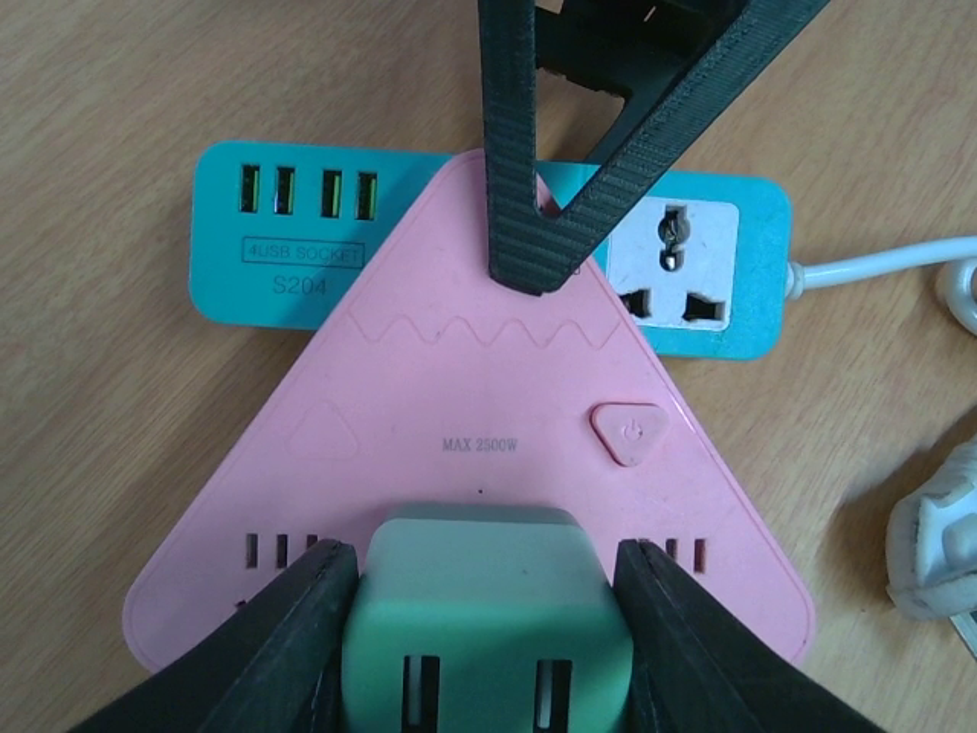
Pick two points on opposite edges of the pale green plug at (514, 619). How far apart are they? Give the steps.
True size ≈ 3.1 cm
Endpoints: (348, 619), (623, 619)
Apparent size = 623 − 348 = 275 px
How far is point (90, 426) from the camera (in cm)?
17.8
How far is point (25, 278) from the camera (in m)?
0.189
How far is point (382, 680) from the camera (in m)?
0.069
